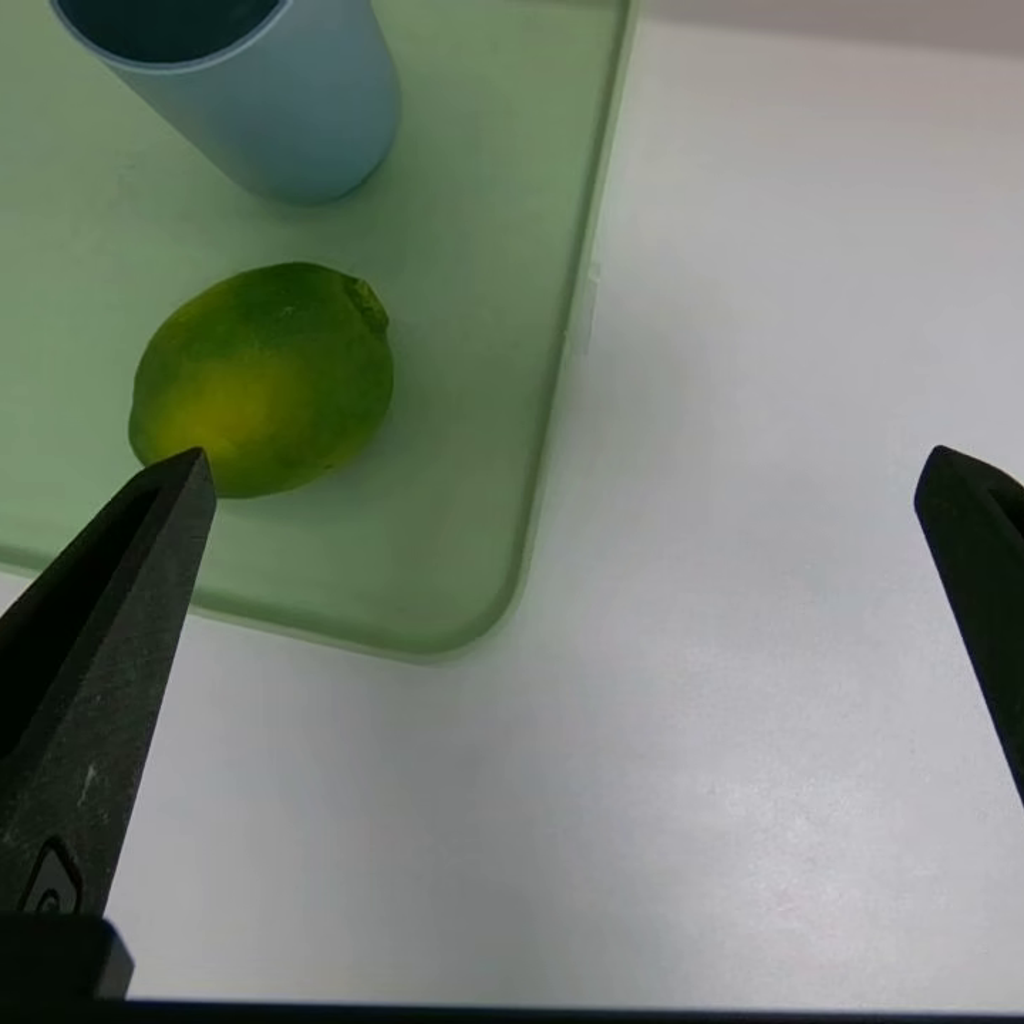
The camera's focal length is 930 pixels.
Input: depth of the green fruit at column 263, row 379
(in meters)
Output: 0.259
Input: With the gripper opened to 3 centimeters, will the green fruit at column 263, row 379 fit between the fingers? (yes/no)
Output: No.
